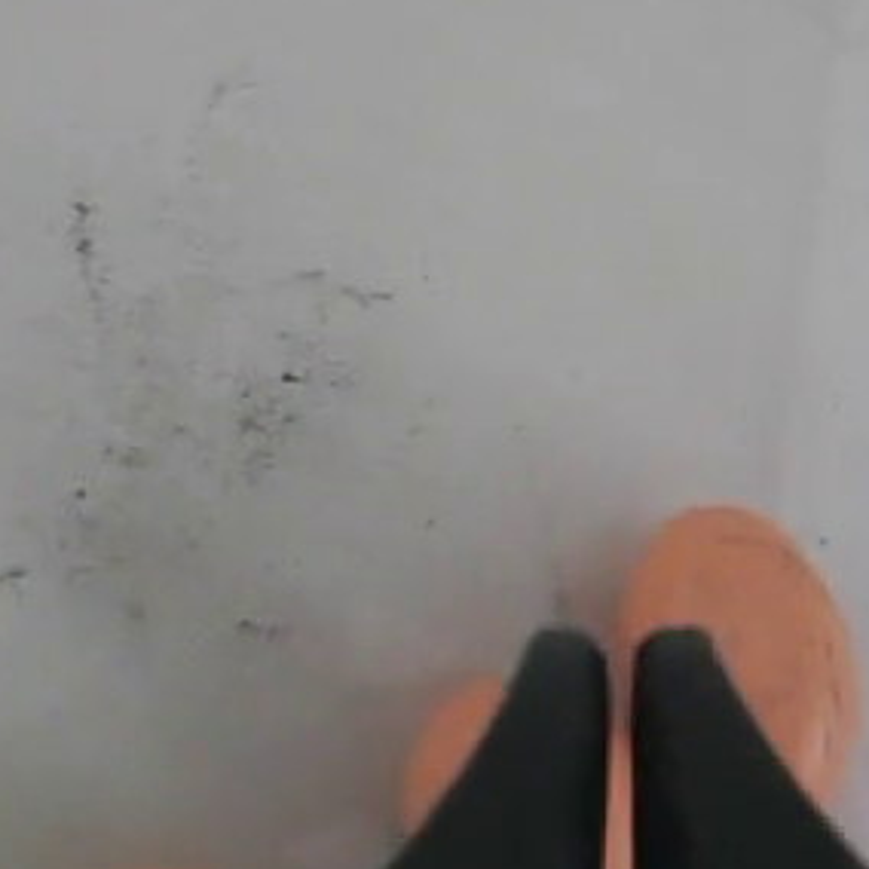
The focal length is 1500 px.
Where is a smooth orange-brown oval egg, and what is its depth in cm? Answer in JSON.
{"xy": [726, 573], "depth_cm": 25.8}
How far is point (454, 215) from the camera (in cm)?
30.0
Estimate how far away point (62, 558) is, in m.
0.271
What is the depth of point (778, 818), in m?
0.088
